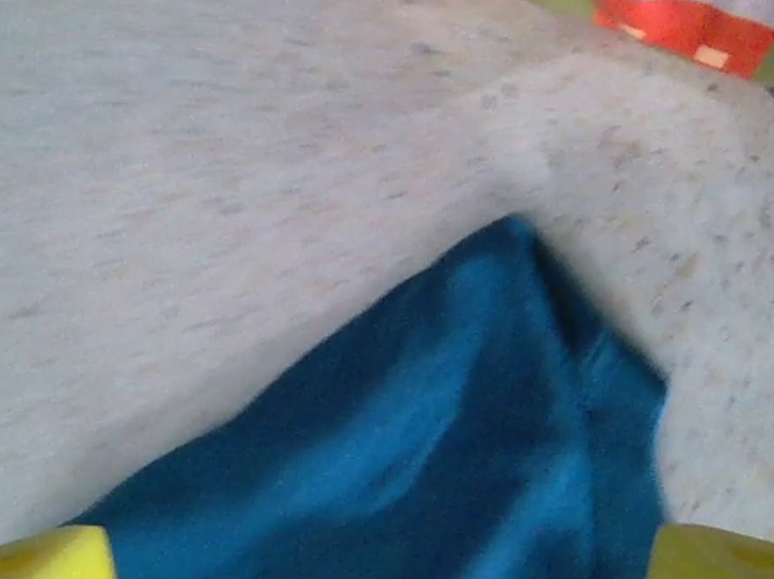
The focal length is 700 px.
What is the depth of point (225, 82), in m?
0.231
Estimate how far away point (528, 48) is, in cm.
20.1
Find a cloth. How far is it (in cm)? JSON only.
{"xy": [411, 535], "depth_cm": 23.1}
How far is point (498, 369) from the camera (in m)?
0.211
